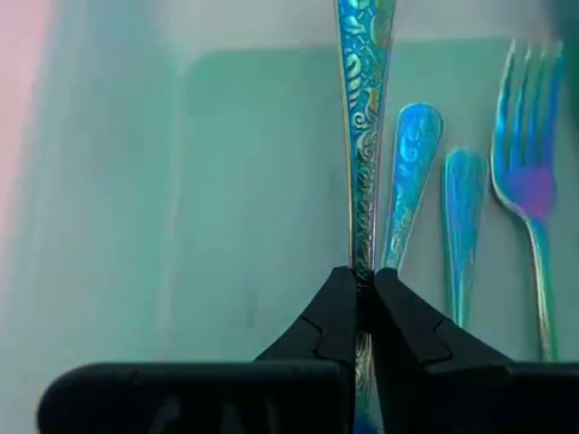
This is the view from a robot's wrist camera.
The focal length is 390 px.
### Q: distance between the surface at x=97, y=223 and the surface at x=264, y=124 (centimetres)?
About 8.0 centimetres

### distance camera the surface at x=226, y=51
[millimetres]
About 185 millimetres

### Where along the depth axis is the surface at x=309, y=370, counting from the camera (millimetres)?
About 36 millimetres

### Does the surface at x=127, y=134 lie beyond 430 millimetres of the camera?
No

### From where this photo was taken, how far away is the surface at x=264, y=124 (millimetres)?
About 172 millimetres

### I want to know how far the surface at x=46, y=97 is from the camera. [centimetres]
About 18.6 centimetres

